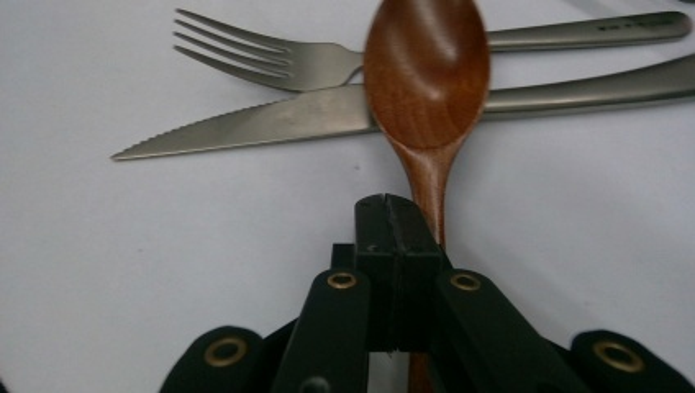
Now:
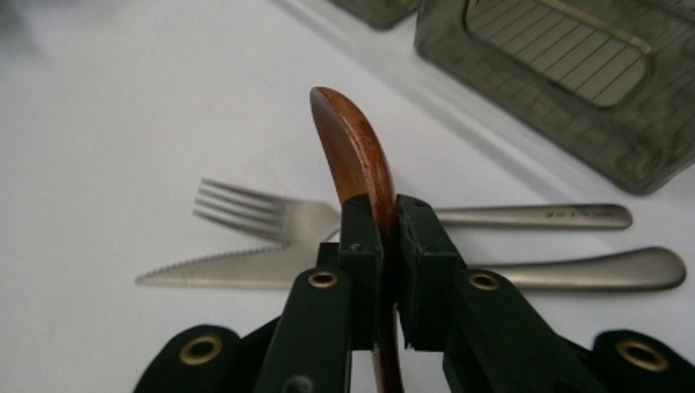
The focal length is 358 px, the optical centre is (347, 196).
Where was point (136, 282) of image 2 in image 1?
[112, 158]
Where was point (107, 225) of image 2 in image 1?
[53, 97]
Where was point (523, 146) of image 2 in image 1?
out of view
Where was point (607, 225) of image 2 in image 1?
[663, 35]
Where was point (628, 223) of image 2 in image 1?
[686, 30]
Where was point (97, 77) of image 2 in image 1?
out of view
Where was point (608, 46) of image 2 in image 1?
out of view
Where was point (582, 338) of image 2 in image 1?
[649, 152]
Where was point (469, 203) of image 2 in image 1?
[505, 28]
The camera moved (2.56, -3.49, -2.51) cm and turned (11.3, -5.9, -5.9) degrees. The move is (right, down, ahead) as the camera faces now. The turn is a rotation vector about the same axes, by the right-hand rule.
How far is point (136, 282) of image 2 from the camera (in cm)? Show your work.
Same point in image 1: (112, 158)
Lens distortion: small
Corrected for the turn = (112, 158) rotated by (-11.3, 5.9, 5.9) degrees = (164, 208)
Shift in y = 208 - 282 = -74 px
Pixels from centre = 208 - 196 = 12 px
Depth = (focal length * move down - pixels from centre * move ahead) / shift = (358 * (-3.49) - 12 * (-2.51)) / (-74) = (-1249.42 - (-30.12)) / (-74) = -1219.3 / (-74) = 16.5 cm
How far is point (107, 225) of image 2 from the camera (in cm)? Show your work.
Same point in image 1: (53, 97)
Lens distortion: small
Corrected for the turn = (53, 97) rotated by (-11.3, 5.9, 5.9) degrees = (127, 150)
Shift in y = 150 - 225 = -75 px
Pixels from centre = 150 - 196 = -46 px
Depth = (focal length * move down - pixels from centre * move ahead) / shift = (358 * (-3.49) - (-46) * (-2.51)) / (-75) = (-1249.42 - 115.46) / (-75) = -1364.88 / (-75) = 18.2 cm
